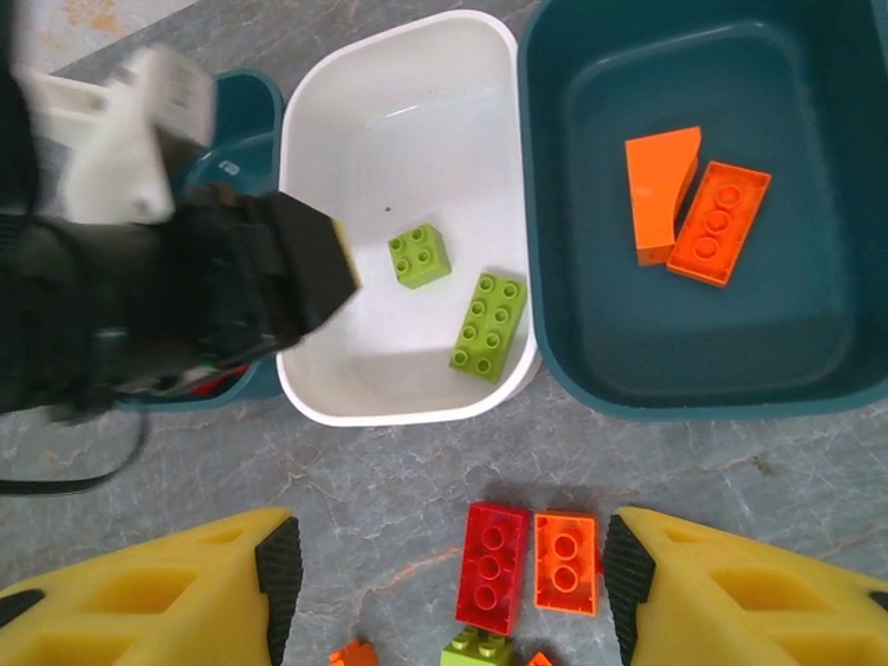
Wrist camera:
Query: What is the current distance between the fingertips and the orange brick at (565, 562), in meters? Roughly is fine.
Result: 0.22 m away.
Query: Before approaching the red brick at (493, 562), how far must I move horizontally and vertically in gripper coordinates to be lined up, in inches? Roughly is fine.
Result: Go 1 in right and 7 in down.
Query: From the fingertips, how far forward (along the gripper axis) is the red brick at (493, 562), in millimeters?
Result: It's 146 mm.
